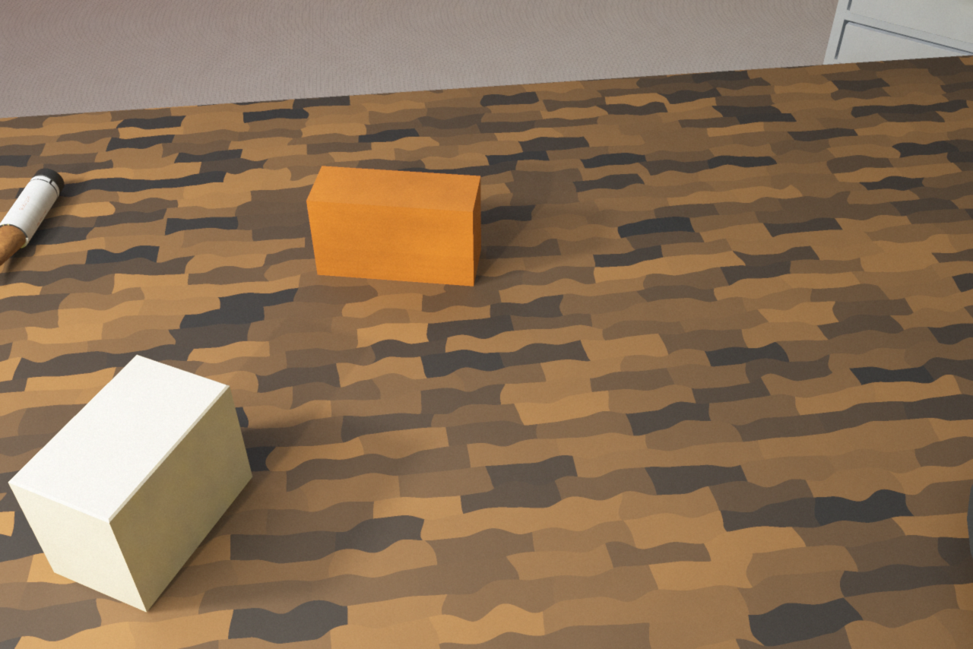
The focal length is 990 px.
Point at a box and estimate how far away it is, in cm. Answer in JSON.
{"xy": [135, 480], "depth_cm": 33.6}
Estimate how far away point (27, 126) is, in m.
0.616
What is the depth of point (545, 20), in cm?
228.4
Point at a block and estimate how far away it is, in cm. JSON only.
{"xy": [396, 225], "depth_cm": 47.8}
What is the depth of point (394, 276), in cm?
50.0
